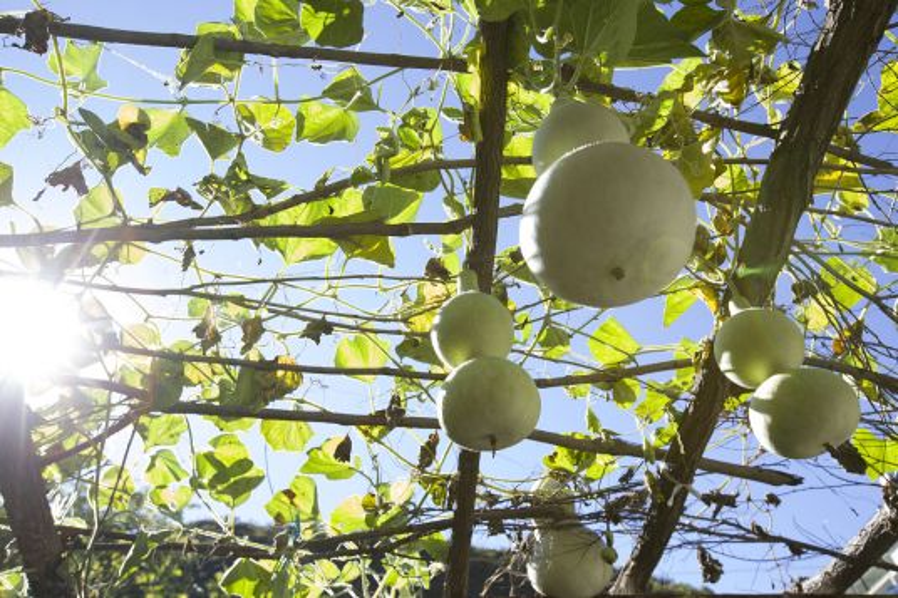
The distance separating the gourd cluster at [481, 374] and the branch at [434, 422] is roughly 0.67 meters.
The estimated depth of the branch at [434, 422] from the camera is 2.28 meters.
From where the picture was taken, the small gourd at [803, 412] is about 1.70 meters away.
